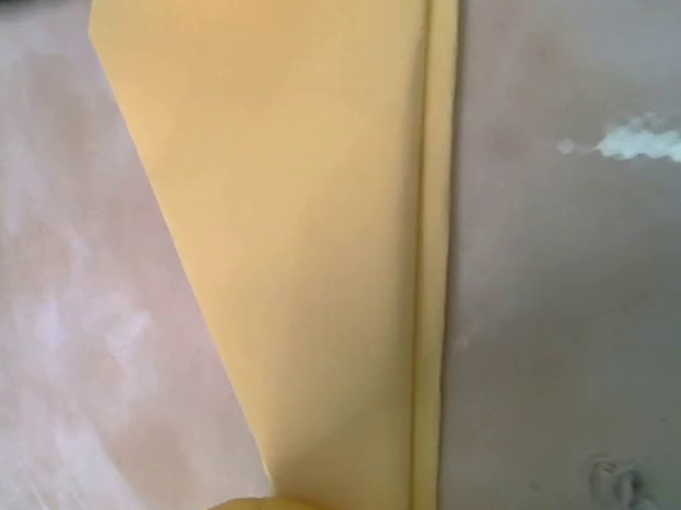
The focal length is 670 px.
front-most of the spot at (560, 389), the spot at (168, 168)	The spot at (560, 389)
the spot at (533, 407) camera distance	6.8 cm
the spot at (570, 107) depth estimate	6.2 cm
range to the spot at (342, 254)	7.9 cm
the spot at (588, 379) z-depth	6.4 cm
